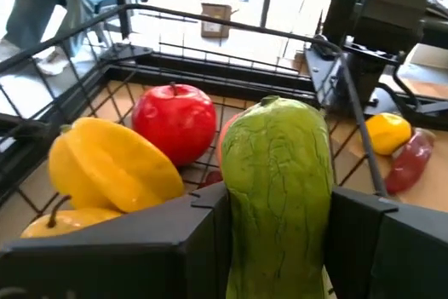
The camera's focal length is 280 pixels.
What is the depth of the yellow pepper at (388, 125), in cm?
34.8
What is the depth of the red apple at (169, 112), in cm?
26.3
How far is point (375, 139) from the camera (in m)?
0.337
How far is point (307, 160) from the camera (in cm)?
8.6
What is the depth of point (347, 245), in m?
0.079
